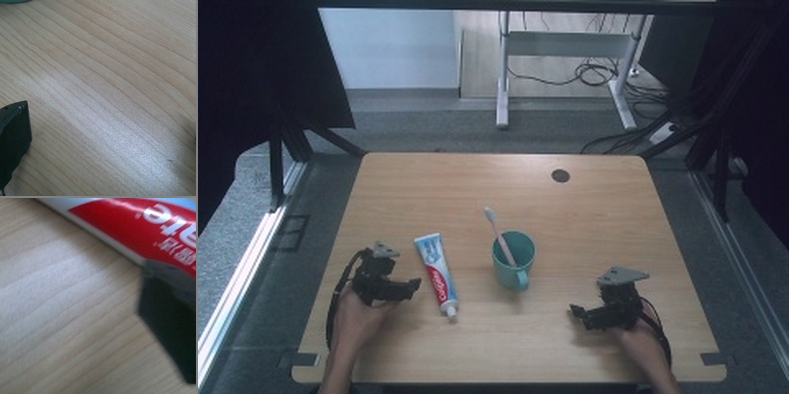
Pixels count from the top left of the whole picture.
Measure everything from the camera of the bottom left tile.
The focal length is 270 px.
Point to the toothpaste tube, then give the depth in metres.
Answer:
(172, 225), 0.127 metres

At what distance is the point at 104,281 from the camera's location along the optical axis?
0.15 m

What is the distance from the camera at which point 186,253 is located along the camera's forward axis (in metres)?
0.13

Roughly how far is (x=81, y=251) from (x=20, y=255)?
1.33 inches

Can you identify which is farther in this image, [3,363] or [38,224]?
[38,224]

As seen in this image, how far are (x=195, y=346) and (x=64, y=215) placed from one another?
94 mm

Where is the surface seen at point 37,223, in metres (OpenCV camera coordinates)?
(-0.034, -0.041, 0.145)

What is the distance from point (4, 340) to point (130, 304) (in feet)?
0.22

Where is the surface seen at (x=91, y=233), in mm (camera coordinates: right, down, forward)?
(-4, -35, 152)

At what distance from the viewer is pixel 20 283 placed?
0.13 meters

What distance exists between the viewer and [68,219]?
151 mm

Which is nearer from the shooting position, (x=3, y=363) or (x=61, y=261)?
(x=3, y=363)

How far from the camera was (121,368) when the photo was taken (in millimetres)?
136

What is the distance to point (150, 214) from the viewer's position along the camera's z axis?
12.8cm

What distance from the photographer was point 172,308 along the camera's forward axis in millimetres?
88

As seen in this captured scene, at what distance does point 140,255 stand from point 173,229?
0.060 ft

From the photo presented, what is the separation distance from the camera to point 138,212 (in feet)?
0.42
